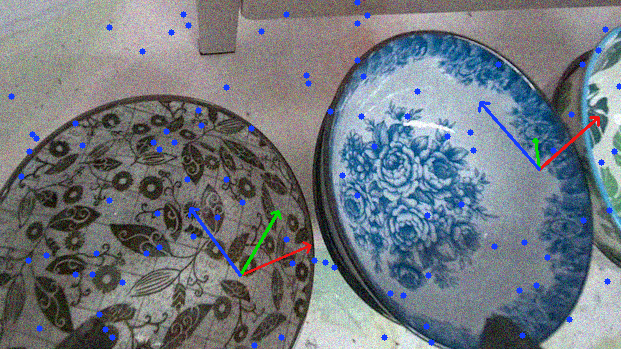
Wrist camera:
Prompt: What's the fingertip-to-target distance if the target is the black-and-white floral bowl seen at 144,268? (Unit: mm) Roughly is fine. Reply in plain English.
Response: Close to 113mm.

